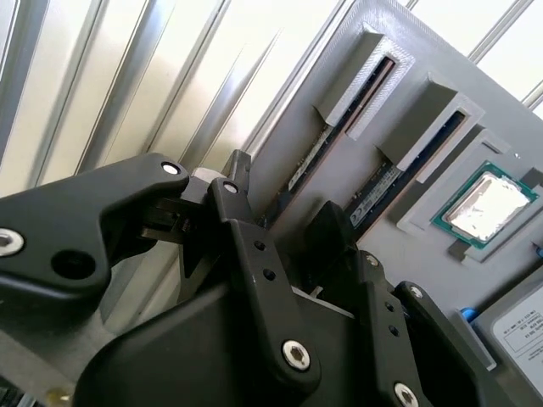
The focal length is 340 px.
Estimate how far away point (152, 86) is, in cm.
14.4
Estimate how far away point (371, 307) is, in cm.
8.9
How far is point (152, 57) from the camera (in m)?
0.14
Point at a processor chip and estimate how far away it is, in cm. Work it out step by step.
Location: (490, 198)
Edges: (458, 237), (511, 179)
Size in the image = √((511 - 458)² + (237 - 179)²) = 79 px
True size ≈ 3.6 cm
Depth = focal length · true size / size in the image = 340 · 3.6 / 79 = 15.5 cm
